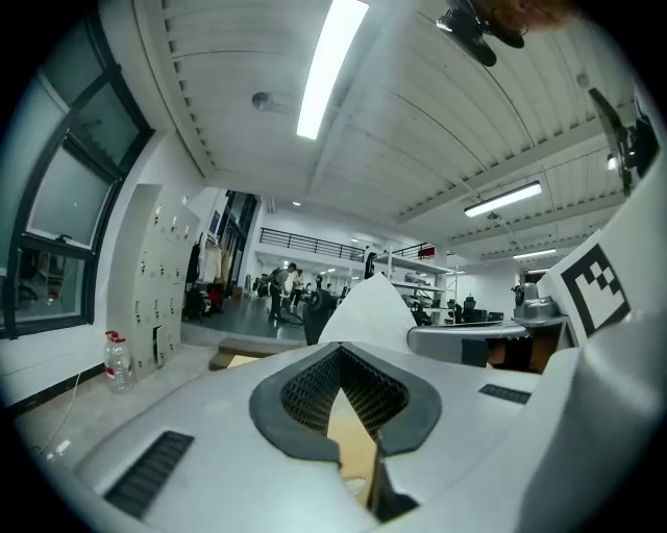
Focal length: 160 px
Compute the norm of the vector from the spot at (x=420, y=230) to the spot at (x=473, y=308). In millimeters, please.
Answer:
3768 millimeters.
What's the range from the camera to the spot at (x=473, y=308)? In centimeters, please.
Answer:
437.5 centimeters.
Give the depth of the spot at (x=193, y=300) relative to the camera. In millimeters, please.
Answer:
2067 millimeters.
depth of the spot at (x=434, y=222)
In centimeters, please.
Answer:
301.1 centimeters.
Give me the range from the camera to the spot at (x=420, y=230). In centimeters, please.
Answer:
334.4 centimeters.
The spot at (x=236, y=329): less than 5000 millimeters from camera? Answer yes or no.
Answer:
Yes.
